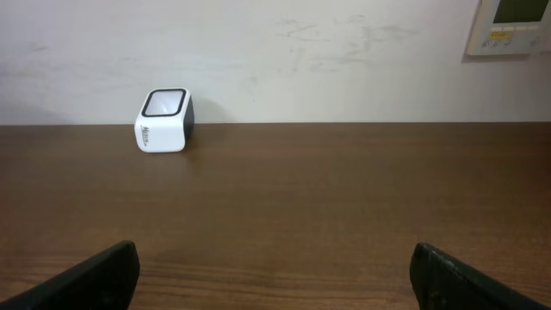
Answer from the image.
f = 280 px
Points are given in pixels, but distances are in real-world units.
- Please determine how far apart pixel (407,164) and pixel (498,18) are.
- About 323 mm, straight-line.
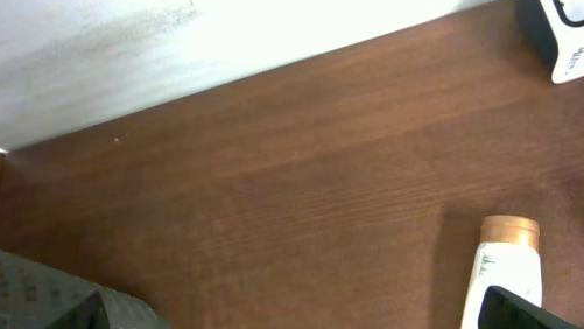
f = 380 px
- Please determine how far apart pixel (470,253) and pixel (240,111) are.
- About 335 mm, straight-line.
